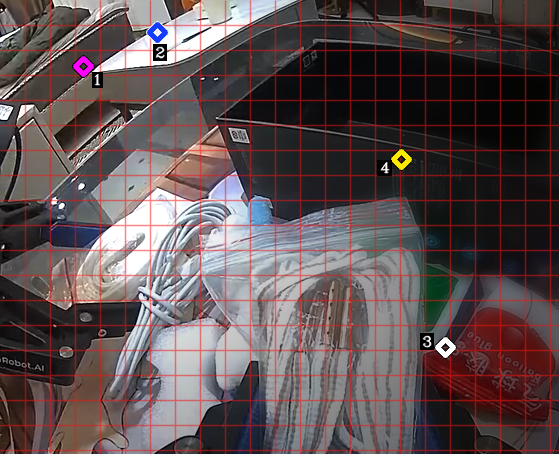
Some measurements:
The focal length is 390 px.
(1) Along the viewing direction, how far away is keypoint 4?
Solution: 16.0 cm
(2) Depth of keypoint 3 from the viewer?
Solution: 14.2 cm
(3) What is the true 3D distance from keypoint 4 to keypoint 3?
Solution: 8.3 cm
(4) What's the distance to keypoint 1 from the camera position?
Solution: 154.4 cm
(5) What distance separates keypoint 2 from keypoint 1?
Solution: 56.0 cm
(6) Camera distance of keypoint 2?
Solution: 125.1 cm
